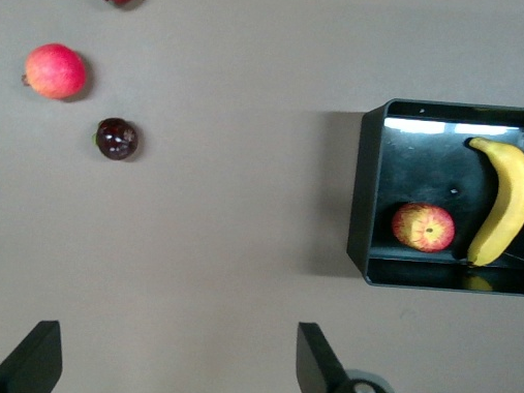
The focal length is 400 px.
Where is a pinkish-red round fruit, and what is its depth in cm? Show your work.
Pixel: (54, 73)
Opposite edges: (43, 95), (67, 47)
Size in pixels = sqrt((67 - 43)**2 + (95 - 47)**2) = 54 px
Actual size ~ 7.4 cm
Distance from the camera = focal length * actual size / size in pixels = 400 * 7.4 / 54 = 54.8 cm
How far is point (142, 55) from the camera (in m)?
0.594
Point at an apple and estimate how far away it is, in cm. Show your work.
Pixel: (424, 228)
Opposite edges: (423, 203), (423, 251)
Size in pixels = 251 - 203 = 48 px
Actual size ~ 6.8 cm
Distance from the camera = focal length * actual size / size in pixels = 400 * 6.8 / 48 = 56.7 cm
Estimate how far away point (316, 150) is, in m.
0.604
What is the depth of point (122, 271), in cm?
63.6
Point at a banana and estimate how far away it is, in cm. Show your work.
Pixel: (512, 207)
Opposite edges: (498, 257), (500, 142)
Size in pixels = sqrt((500 - 498)**2 + (257 - 142)**2) = 115 px
Actual size ~ 16.7 cm
Distance from the camera = focal length * actual size / size in pixels = 400 * 16.7 / 115 = 58.1 cm
